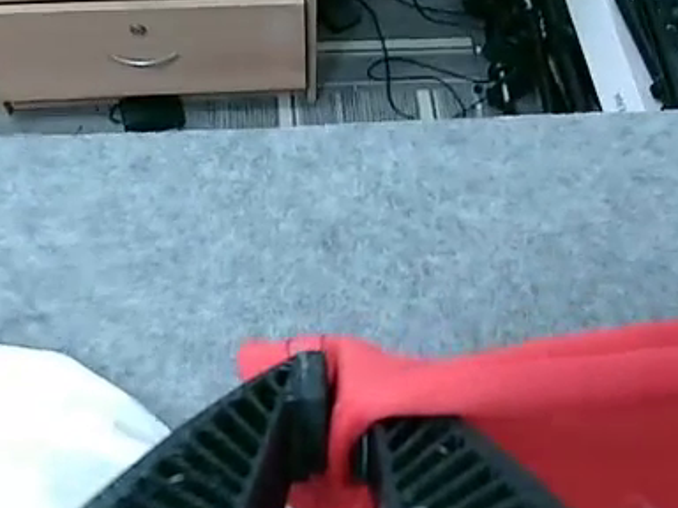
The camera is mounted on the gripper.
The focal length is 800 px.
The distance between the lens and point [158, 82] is 1.326 meters.
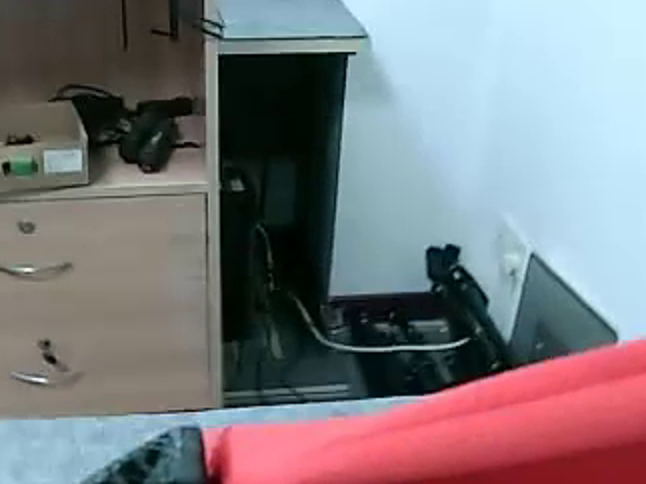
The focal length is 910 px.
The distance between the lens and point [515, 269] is 1.670 meters.
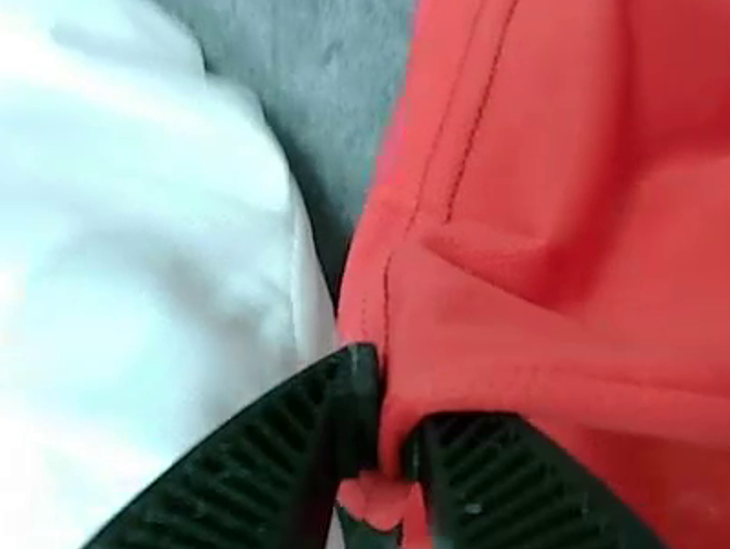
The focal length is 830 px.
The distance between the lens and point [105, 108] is 0.217 meters.
